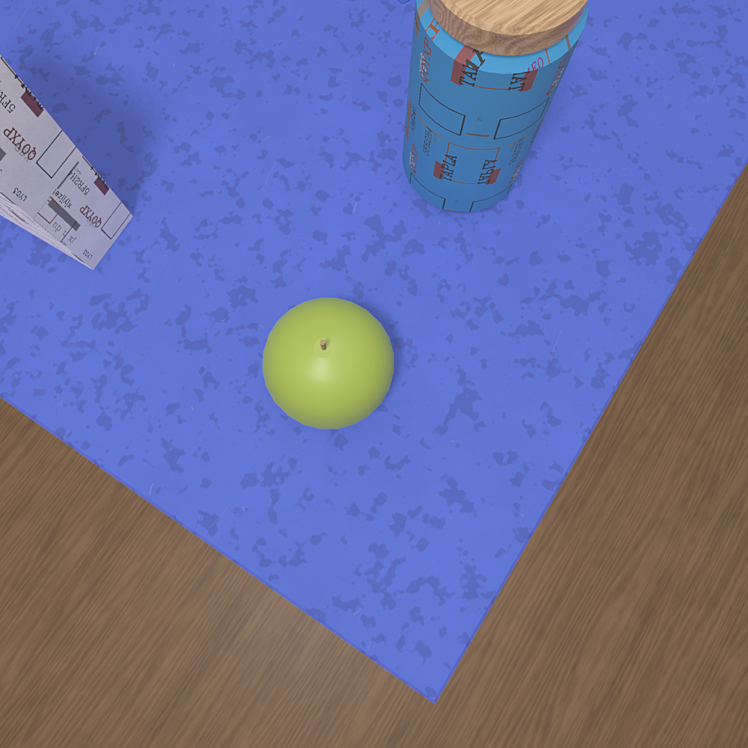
- How far back from the lens is the point at <375, 67>? A rough figure will do. Reply in plain English.
- Looking through the camera, the point at <375, 67> is about 40 cm away.
- Report the depth value at the point at <330, 244>. A rough figure will do. Reply in plain English.
- The depth of the point at <330, 244> is 37 cm.
- Between the point at <563, 86> and the point at <169, 182>, what's the distance? A rough figure will do. Reply in plain English.
- The point at <563, 86> and the point at <169, 182> are 27 cm apart.
- Work out how far the point at <598, 450> is from the camera's viewpoint. A rough figure will do. Reply in plain English.
- The point at <598, 450> appears at a camera distance of 124 cm.
- What's the distance from my viewpoint to the point at <24, 220>? A rough figure will do. Reply in plain English.
- From the lens, the point at <24, 220> is about 33 cm away.
- what is distance of the point at <694, 604> to the camera
A rough figure will do. Reply in plain English.
- The distance from the camera to the point at <694, 604> is 117 cm.
- Depth to the point at <169, 182>, please. A rough figure will do. Reply in plain English.
- Looking through the camera, the point at <169, 182> is about 38 cm away.
